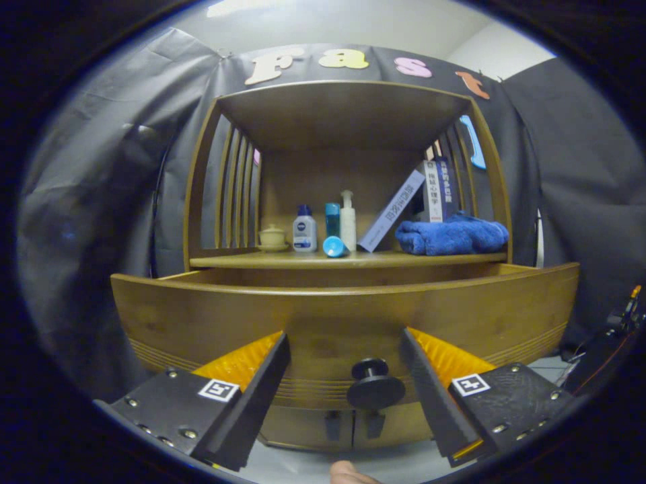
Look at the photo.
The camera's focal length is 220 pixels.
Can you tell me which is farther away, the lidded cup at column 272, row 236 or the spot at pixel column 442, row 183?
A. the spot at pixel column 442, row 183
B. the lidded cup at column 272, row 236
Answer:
B
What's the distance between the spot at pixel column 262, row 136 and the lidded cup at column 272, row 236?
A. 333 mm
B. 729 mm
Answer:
A
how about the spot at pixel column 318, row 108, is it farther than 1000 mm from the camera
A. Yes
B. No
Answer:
B
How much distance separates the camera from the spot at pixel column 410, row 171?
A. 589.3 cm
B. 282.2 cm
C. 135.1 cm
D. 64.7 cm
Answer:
D
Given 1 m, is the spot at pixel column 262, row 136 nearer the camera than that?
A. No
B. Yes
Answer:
B
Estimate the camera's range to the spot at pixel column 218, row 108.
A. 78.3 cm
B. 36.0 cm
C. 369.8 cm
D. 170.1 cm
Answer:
B
